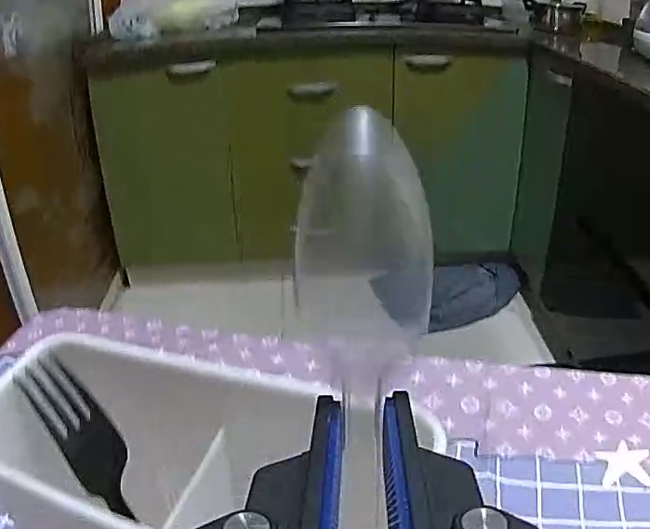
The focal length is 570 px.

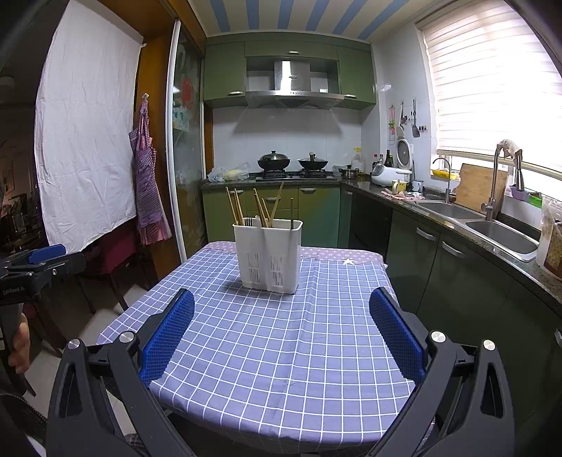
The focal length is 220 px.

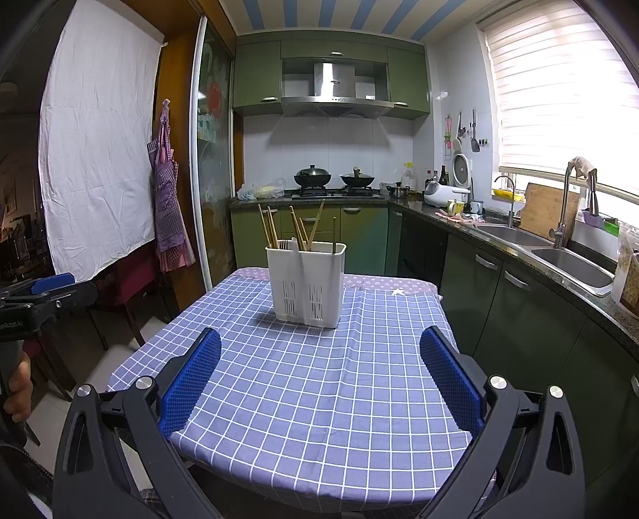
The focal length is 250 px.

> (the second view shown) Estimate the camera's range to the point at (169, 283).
The camera is 52 cm from the point at (169, 283).
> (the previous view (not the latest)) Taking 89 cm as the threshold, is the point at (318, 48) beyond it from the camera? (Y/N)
Y
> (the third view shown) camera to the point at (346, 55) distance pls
Roughly 155 cm from the viewpoint.
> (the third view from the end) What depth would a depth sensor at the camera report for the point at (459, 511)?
About 8 cm.
